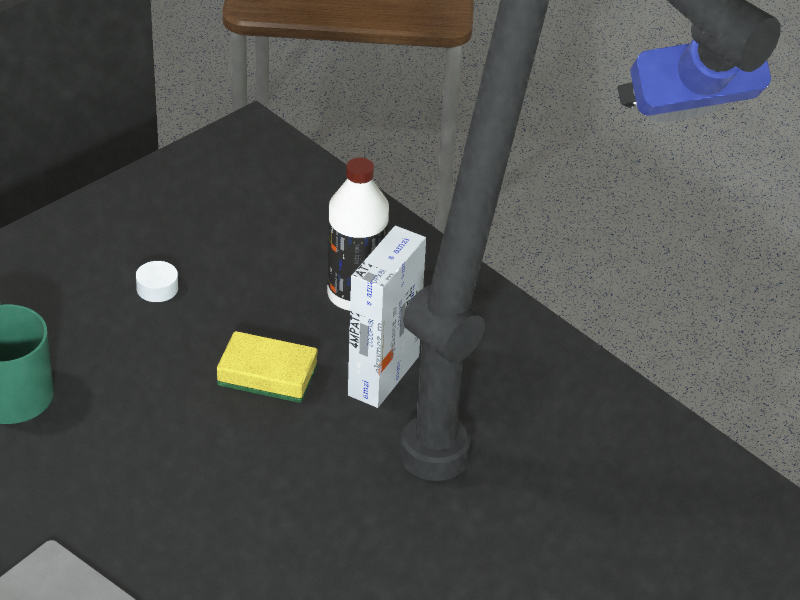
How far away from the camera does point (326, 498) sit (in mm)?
2111

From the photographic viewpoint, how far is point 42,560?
2020 millimetres

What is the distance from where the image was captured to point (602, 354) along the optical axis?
2.29 m

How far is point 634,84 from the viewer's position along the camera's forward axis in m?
2.05

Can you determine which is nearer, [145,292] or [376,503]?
[376,503]

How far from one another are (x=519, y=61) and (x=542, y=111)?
90.89 inches

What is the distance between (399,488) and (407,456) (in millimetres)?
34

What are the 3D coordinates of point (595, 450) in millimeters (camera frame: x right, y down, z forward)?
(210, 161, 2177)

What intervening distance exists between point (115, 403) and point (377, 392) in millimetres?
285

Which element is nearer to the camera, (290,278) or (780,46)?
(290,278)

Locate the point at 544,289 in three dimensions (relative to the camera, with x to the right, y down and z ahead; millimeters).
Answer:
(266, -19, 3732)

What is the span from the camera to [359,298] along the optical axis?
2.12m

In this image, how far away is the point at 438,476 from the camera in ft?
6.97

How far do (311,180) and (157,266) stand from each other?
25.8 centimetres

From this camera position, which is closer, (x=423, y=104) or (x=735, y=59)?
(x=735, y=59)

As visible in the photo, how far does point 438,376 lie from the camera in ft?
6.72

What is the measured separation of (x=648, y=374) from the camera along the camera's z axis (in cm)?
357.6
